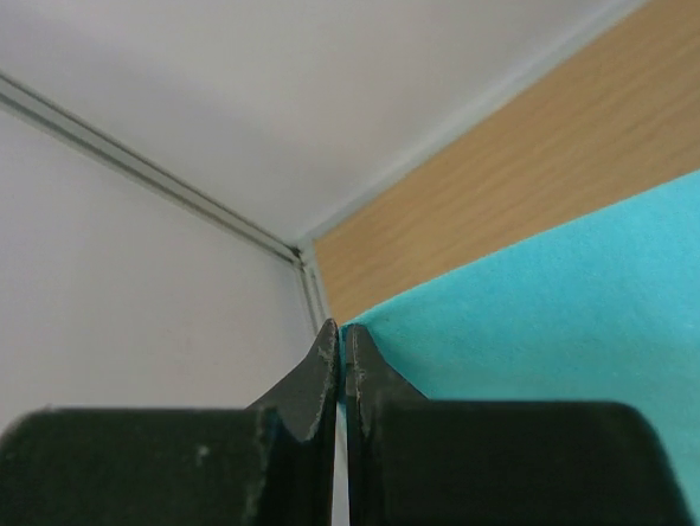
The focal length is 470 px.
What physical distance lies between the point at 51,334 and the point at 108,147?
28.7cm

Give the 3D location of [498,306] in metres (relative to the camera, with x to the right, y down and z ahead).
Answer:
(0.050, 0.015, 0.156)

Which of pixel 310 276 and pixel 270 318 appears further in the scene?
pixel 310 276

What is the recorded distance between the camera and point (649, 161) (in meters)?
0.533

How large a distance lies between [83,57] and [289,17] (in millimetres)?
247

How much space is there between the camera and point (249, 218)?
0.806 m

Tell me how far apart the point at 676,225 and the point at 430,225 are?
54.6 centimetres

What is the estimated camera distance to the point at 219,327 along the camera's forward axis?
631 millimetres

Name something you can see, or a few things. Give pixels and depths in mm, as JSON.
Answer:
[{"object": "cloth", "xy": [592, 306], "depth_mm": 151}]

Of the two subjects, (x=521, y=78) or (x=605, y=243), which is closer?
(x=605, y=243)

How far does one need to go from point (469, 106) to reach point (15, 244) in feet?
2.041

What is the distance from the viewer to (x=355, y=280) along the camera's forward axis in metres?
0.734

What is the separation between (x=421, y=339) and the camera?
160mm

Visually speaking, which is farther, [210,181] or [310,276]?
[310,276]

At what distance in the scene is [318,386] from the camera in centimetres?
9.0

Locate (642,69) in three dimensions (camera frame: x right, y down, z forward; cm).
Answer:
(36.9, -24.4, 58.0)

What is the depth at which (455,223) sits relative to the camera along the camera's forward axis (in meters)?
0.661

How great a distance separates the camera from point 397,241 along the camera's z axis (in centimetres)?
71.4
